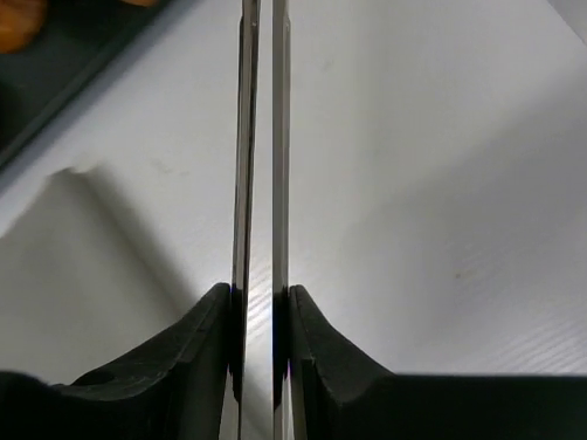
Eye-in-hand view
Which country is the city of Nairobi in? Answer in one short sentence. Nairobi is in Kenya.
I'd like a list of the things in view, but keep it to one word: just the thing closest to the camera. Gripper
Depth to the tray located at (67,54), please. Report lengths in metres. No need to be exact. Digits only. 0.30
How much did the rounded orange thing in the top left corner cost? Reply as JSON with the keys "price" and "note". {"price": null, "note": "The photo can't show what it cost."}
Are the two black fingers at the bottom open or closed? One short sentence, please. They are nearly closed, with just a narrow gap between them.
